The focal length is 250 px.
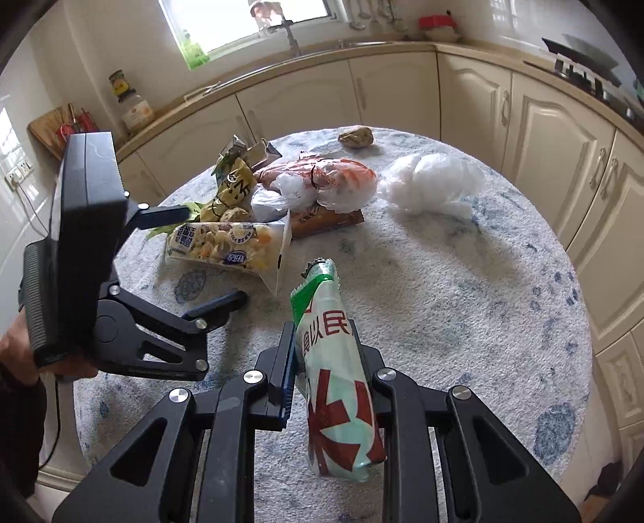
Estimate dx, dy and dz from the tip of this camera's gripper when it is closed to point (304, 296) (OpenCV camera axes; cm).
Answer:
(-0.7, -2.2, -1.6)

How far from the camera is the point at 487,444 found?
4.6 cm

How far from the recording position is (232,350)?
0.530 feet

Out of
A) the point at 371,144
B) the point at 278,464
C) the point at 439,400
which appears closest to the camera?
the point at 439,400

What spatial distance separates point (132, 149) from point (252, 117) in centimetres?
47.6

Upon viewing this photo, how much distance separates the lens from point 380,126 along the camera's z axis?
90.7 centimetres

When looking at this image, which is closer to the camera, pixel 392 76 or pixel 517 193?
pixel 517 193

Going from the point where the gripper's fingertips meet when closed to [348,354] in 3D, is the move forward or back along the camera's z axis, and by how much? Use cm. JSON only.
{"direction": "back", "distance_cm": 4.7}

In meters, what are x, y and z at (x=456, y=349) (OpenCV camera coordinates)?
(0.082, 0.050, 0.123)

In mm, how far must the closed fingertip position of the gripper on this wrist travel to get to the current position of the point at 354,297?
45

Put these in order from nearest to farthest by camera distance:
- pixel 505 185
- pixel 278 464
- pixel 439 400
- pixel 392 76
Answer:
pixel 439 400
pixel 278 464
pixel 505 185
pixel 392 76

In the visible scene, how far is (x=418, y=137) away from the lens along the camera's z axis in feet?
0.883

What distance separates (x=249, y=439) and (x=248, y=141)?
3.090 ft

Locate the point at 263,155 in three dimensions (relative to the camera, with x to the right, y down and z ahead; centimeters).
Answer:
(-6.0, -12.1, 25.6)

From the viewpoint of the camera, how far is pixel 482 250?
15.5 centimetres

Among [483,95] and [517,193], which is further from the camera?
[483,95]

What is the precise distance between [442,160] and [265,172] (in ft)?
0.497

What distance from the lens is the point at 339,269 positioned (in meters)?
0.180

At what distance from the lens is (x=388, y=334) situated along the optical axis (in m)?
0.142

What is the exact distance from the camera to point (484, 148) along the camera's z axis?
2.522ft

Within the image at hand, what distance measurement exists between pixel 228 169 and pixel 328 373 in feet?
0.810

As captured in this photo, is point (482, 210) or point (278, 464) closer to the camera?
point (278, 464)

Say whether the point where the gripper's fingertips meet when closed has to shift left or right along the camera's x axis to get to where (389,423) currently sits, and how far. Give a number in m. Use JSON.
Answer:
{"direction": "right", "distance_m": 0.022}

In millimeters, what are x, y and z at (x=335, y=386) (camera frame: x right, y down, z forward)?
(6, 39, 73)

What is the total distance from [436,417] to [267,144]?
11.44 inches

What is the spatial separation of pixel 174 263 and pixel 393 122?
102.0 centimetres

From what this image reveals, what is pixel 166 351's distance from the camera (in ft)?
0.396
